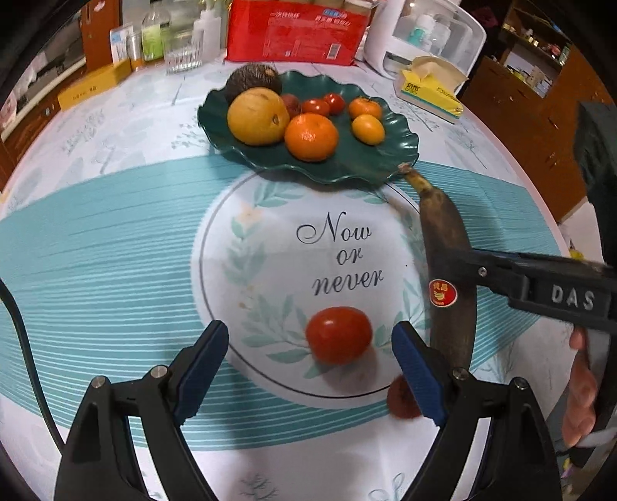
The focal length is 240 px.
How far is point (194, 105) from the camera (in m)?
0.232
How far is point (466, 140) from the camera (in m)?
0.335
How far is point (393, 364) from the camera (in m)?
0.135
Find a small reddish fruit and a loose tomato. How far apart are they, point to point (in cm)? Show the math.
Small reddish fruit: pixel (401, 398), depth ≈ 11.6 cm
Loose tomato: pixel (339, 335), depth ≈ 11.3 cm
Offset in the image plane ≈ 6.1 cm
Depth offset = 11.6 − 11.3 = 0.3 cm
Total distance = √(offset in the image plane² + depth offset²) = √(6.1² + 0.3²) = 6.1 cm
